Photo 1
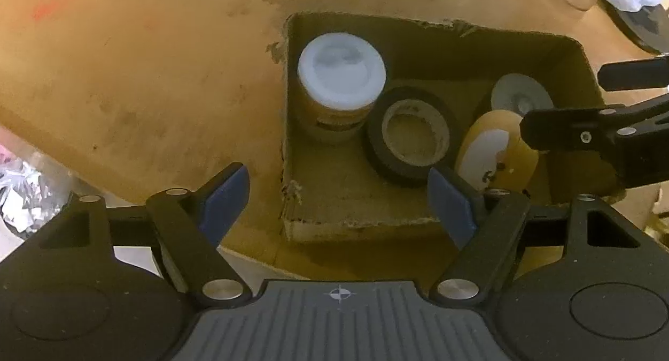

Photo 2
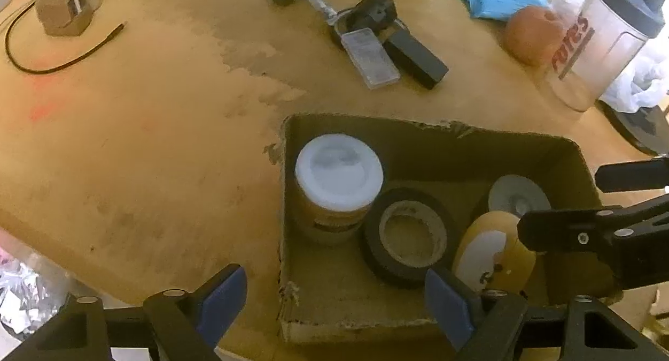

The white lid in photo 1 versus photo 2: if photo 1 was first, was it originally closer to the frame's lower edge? no
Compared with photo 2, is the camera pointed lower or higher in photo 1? lower
